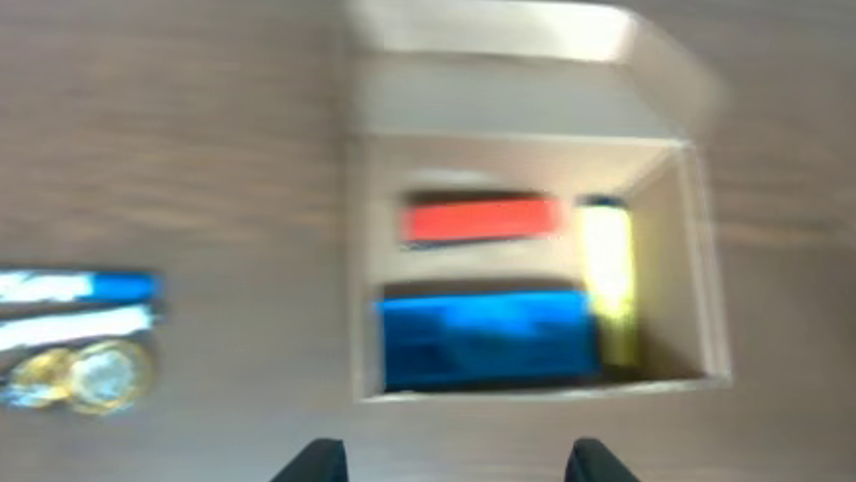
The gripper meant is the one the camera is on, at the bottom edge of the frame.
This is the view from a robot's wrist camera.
The box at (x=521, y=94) lies to the gripper's right.
